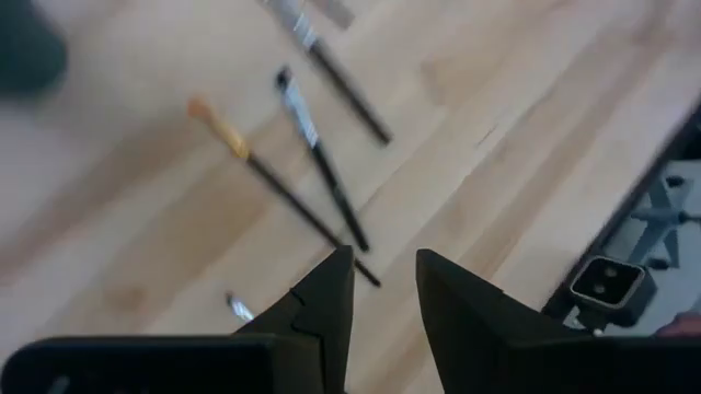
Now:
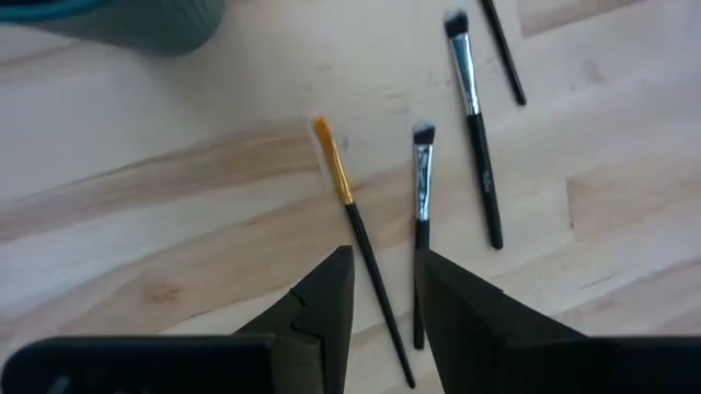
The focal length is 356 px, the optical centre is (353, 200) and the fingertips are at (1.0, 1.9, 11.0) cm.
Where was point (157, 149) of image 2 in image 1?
[70, 173]
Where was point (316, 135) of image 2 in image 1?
[195, 117]
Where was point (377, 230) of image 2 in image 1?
[284, 166]
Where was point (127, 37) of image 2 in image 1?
out of view
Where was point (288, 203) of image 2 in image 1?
[197, 178]
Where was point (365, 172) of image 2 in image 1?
[246, 129]
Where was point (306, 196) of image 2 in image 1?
[208, 168]
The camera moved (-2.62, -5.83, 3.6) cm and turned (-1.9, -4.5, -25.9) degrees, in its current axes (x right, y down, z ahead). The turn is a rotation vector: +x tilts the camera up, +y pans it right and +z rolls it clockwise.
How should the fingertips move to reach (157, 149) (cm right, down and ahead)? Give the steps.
In image 1: (70, 173)
Lens distortion: small
With the camera's turn undone = (70, 173) rotated by (1.9, 4.5, 25.9) degrees = (150, 54)
Parallax in y = 54 - 149 = -95 px
Pixels from centre = 54 - 200 = -146 px
Depth = (focal length × move down - pixels from centre × move ahead) / parallax = (356 × (-5.83) - (-146) × 3.6) / (-95) = (-2075.48 - (-525.6)) / (-95) = -1549.88 / (-95) = 16.3 cm
Right of the camera = (x - centre x) × depth / focal length = (157 - 353) × 16.3 / 356 = -9.0 cm
Down from the camera = (y - centre y) × depth / focal length = (149 - 200) × 16.3 / 356 = -2.3 cm
From the fingertips = (right, down, depth) - fingertips = (-9.0, -2.3, 16.3) - (1.0, 1.9, 11.0) = (-10.0, -4.2, 5.3) cm
Between the fingers? no
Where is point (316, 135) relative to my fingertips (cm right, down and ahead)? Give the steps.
In image 1: (195, 117)
Lens distortion: small
With the camera's turn undone = (195, 117) rotated by (1.9, 4.5, 25.9) degrees = (278, 53)
Parallax in y = 53 - 135 = -82 px
Pixels from centre = 53 - 200 = -147 px
Depth = (focal length × move down - pixels from centre × move ahead) / parallax = (356 × (-5.83) - (-147) × 3.6) / (-82) = (-2075.48 - (-529.2)) / (-82) = -1546.28 / (-82) = 18.9 cm
Right of the camera = (x - centre x) × depth / focal length = (316 - 353) × 18.9 / 356 = -2.0 cm
Down from the camera = (y - centre y) × depth / focal length = (135 - 200) × 18.9 / 356 = -3.5 cm
From the fingertips = (right, down, depth) - fingertips = (-2.0, -3.5, 18.9) - (1.0, 1.9, 11.0) = (-3.0, -5.4, 7.9) cm
Between the fingers? no
